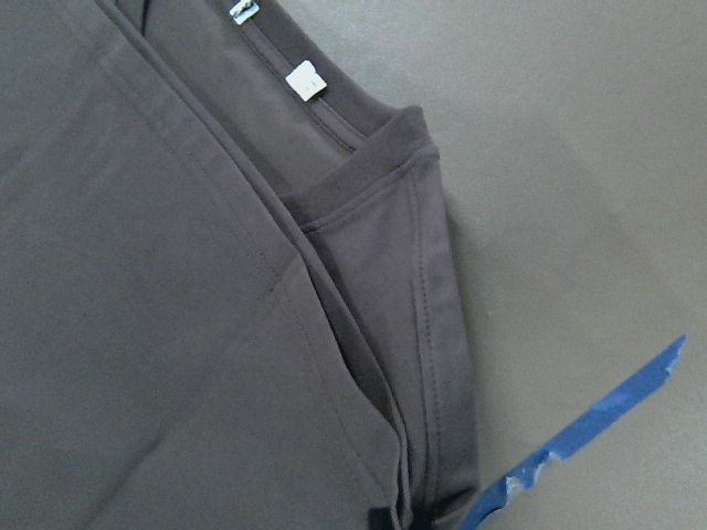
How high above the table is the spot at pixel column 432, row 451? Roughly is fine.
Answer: 2 cm
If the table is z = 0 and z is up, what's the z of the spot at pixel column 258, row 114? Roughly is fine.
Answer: 0 cm
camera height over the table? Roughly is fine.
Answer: 23 cm
